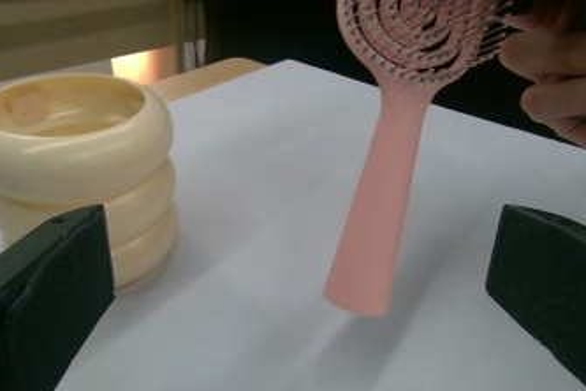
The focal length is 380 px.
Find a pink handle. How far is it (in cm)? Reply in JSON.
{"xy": [363, 268], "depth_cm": 16.8}
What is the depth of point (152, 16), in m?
1.507
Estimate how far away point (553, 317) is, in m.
0.075
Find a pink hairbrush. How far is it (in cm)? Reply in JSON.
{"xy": [417, 39], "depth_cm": 15.9}
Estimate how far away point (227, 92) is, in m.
0.467
